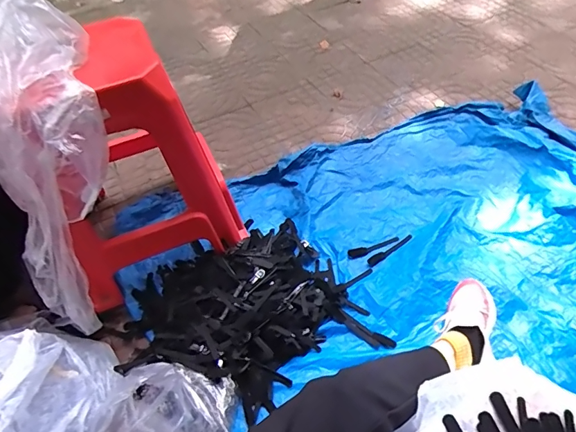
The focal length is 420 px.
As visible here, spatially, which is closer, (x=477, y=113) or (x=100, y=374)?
(x=100, y=374)

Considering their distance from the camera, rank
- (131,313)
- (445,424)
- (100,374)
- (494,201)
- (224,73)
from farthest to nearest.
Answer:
(224,73) → (494,201) → (131,313) → (100,374) → (445,424)

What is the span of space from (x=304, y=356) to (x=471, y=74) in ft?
4.230

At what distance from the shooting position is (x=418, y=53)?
1.718 meters

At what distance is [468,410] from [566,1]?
214.3cm

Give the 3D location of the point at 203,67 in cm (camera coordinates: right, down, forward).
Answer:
(-32.8, -58.1, 165.5)

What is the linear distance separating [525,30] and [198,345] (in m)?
1.846

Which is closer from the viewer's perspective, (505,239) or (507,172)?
(505,239)

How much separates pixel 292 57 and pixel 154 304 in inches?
48.31

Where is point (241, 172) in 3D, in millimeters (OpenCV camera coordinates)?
(-149, -139, 1355)

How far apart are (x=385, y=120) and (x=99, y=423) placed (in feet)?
3.912

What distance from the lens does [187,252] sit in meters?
1.081

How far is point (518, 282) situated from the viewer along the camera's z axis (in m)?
0.949

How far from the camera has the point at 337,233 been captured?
109.9 cm

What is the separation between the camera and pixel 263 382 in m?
0.851

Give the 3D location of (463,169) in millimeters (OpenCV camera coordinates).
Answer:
(520, -136, 1221)

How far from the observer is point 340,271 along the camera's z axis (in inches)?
39.96

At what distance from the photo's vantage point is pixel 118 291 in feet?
3.207

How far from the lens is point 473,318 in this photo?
836 millimetres

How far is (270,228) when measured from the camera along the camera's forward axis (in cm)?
112.9

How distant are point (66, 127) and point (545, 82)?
5.162 feet

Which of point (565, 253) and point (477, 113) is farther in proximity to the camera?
point (477, 113)

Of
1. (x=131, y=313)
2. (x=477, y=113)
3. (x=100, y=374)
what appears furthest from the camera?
(x=477, y=113)
